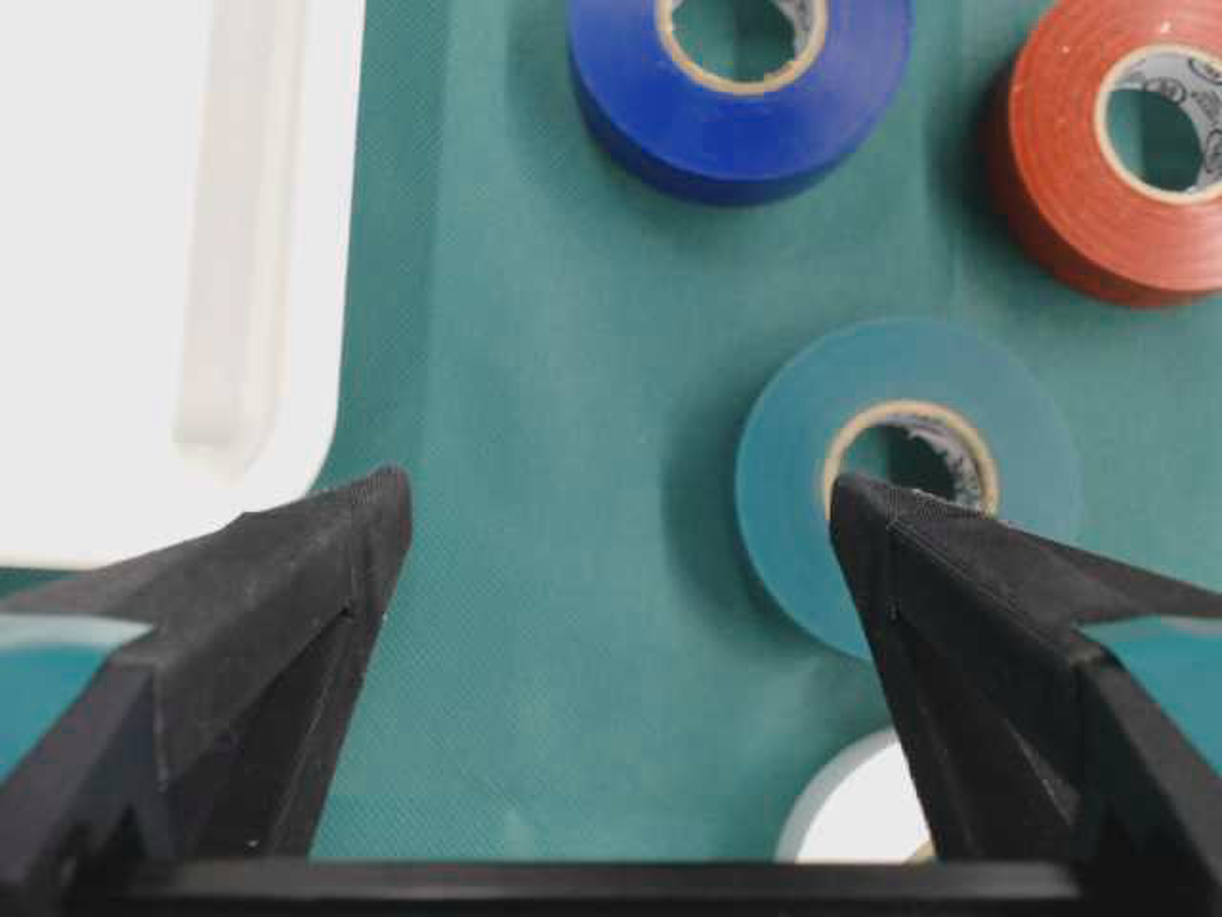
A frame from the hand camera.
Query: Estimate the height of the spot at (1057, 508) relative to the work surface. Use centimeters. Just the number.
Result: 1.8
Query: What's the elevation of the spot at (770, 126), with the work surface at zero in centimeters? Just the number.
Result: 1.8
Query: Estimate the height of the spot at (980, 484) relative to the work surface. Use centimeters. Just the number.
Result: 1.6
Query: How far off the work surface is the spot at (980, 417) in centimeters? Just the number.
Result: 1.8
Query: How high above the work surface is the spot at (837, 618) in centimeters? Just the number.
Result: 1.7
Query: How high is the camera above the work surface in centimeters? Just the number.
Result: 26.4
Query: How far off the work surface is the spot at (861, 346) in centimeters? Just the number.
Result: 1.7
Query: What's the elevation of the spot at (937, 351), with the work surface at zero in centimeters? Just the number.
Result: 1.7
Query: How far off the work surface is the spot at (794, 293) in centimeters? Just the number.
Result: 0.0
